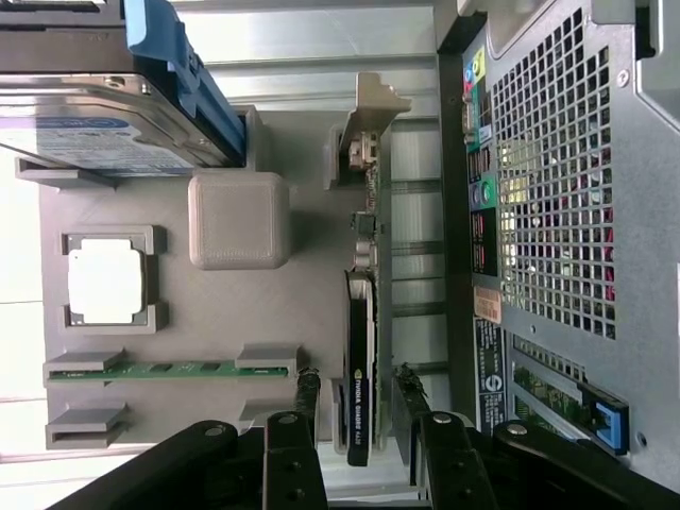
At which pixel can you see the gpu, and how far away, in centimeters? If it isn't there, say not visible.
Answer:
(360,350), 19.0 centimeters
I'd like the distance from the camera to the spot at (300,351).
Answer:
26.6 centimeters.
